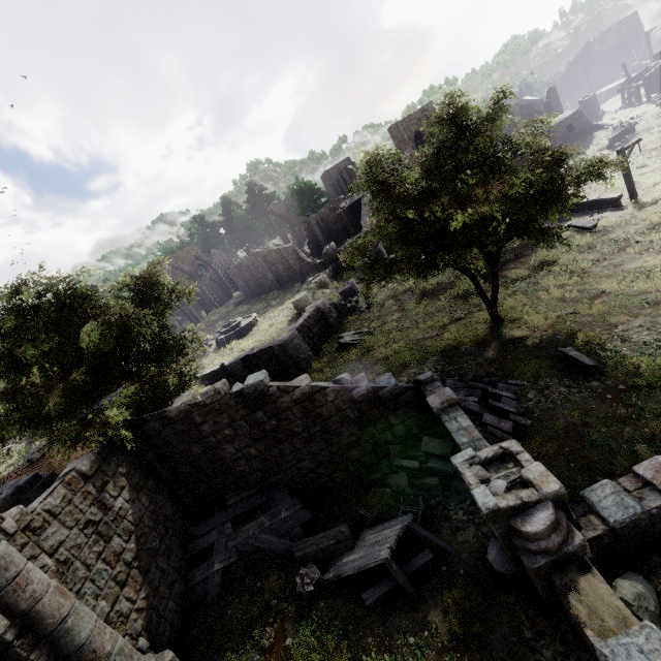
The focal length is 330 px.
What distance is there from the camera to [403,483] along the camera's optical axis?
1026 centimetres

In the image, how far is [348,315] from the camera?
1011 inches

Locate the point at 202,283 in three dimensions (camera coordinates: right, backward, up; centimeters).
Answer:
(-1881, -4875, 693)

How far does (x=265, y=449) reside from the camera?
10852 millimetres

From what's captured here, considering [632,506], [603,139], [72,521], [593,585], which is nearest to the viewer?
[593,585]

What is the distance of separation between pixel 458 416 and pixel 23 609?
9.87 m

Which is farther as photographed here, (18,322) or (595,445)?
(18,322)

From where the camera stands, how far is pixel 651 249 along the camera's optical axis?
50.2ft

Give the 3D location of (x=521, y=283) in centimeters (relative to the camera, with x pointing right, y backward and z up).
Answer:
(1053, -1827, 260)

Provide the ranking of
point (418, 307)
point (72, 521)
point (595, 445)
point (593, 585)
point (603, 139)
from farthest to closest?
1. point (603, 139)
2. point (418, 307)
3. point (595, 445)
4. point (72, 521)
5. point (593, 585)

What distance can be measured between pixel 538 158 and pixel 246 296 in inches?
1570

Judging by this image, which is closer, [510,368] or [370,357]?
[510,368]

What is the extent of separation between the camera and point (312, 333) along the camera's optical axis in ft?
73.4

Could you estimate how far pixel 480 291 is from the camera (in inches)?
612

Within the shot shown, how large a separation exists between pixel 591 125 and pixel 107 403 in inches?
1943

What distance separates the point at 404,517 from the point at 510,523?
3420mm

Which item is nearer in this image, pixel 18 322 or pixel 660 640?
pixel 660 640

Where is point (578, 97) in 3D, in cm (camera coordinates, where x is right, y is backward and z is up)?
(5468, -7275, 5127)

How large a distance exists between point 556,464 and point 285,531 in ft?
26.4

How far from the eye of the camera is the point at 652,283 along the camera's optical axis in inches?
515

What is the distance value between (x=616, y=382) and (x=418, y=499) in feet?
23.3

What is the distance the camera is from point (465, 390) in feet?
37.5

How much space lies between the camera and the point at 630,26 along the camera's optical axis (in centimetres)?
6172
